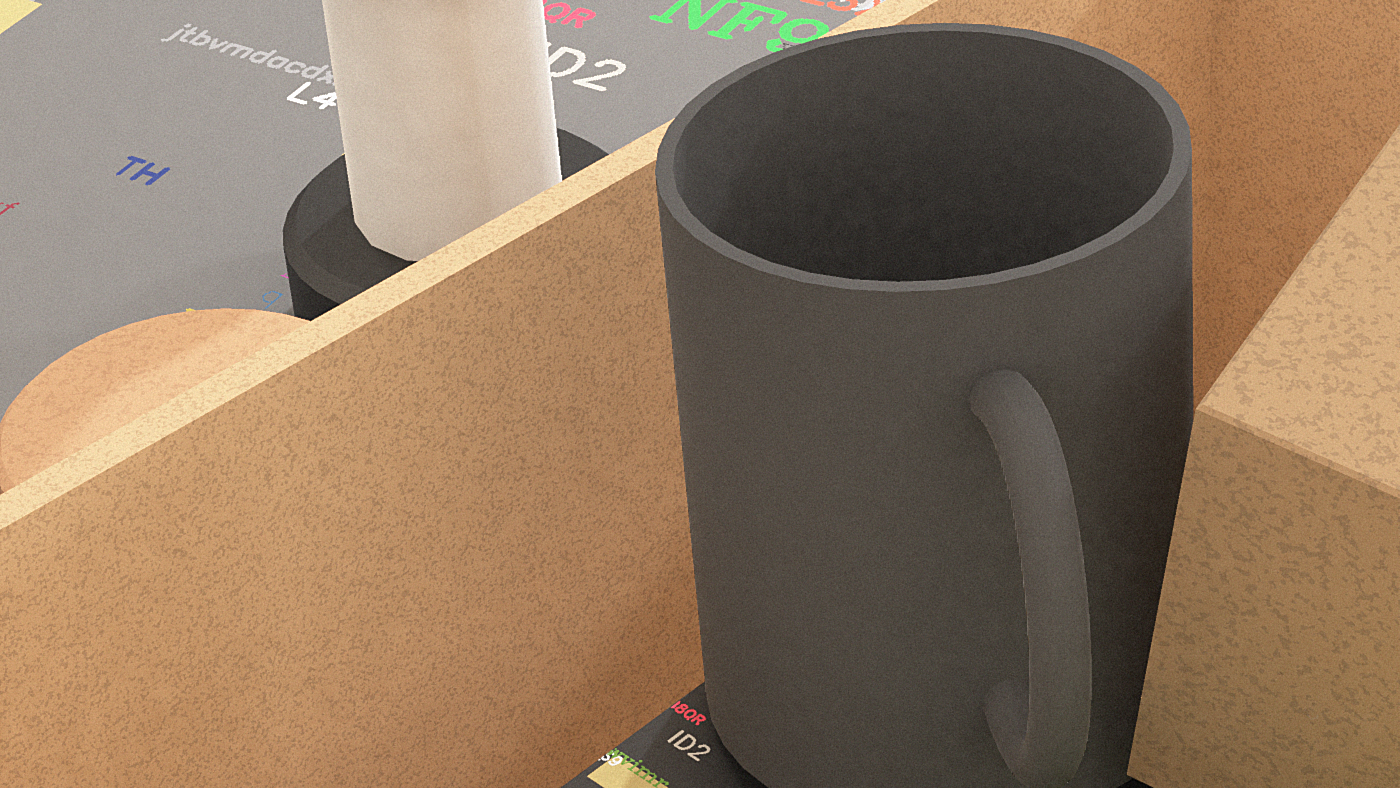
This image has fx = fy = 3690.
A string stretched from point 579,304 to point 535,445 would measure 3.0cm.
In this image, the depth of point 1327,609 is roughly 58.8cm.
The mug at 930,401 is at a depth of 59.9cm.
The z-distance from the camera to point 1211,334 is 87.3cm.
The camera sees point 535,445 at a depth of 72.0cm.
From the look of it, point 579,304 is 71.2cm from the camera.
